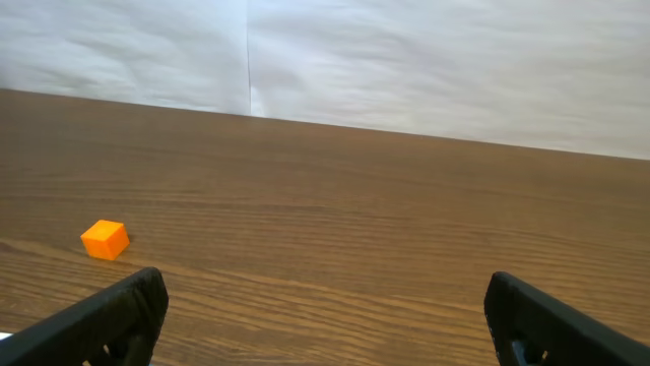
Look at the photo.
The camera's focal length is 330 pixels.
Question: Any idea how wide the orange cube is?
A) 0.025 meters B) 0.074 meters C) 0.129 meters D) 0.043 meters
Answer: D) 0.043 meters

Question: Find the depth of the orange cube.
A) 0.218 meters B) 0.155 meters C) 0.308 meters D) 0.434 meters
Answer: C) 0.308 meters

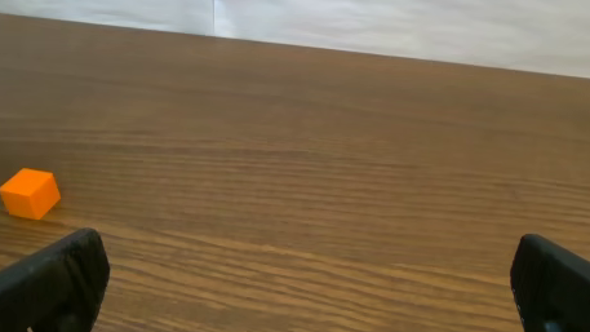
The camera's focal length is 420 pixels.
Question: Find the depth of the orange cube.
A) 0.167 meters B) 0.308 meters
Answer: B) 0.308 meters

